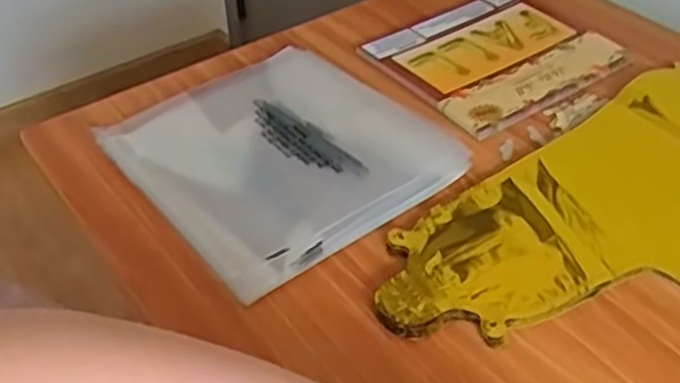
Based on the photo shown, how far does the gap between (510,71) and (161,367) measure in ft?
1.45

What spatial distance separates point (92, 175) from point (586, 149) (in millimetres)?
373

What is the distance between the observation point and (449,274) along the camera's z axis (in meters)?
0.49

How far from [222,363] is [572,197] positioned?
1.017 ft

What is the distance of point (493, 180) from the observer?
55.7 cm

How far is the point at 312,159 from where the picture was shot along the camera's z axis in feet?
1.88

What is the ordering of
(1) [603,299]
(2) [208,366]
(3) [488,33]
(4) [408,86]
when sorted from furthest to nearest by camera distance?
(3) [488,33], (4) [408,86], (1) [603,299], (2) [208,366]

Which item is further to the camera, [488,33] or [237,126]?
[488,33]

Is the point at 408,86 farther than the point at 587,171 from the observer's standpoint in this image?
Yes

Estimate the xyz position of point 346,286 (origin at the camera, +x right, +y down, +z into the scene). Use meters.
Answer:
(0.004, 0.062, 0.497)

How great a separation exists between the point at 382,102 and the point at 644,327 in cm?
26.2

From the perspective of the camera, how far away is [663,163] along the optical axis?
1.850 ft

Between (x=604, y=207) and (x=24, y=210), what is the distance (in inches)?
62.81

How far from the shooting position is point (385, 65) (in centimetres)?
67.1

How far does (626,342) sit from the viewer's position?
45.1 centimetres

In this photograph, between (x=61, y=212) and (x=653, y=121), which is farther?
(x=61, y=212)

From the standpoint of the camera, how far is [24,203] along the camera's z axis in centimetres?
181.5

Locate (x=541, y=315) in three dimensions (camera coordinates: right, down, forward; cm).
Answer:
(12.4, 7.6, 46.7)

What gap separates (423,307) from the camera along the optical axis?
47.1 cm

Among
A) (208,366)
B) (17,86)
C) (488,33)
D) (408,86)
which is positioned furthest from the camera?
(17,86)

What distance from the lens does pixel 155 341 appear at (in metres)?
0.34

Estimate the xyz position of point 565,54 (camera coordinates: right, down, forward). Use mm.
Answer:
(201, -122, 675)

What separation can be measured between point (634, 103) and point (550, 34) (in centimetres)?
12.0
